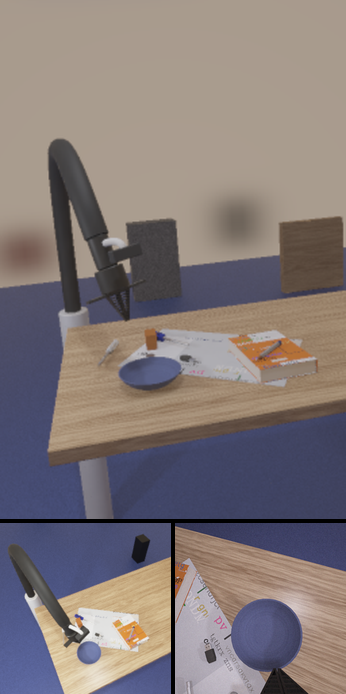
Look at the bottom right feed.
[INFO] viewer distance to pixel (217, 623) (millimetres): 277
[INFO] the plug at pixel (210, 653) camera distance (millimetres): 257
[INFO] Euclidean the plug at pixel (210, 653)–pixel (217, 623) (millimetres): 62
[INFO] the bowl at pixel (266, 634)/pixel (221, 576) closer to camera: bowl at pixel (266, 634)
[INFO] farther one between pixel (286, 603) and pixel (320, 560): pixel (320, 560)
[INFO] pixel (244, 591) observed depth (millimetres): 282
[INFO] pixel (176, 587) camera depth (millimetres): 274
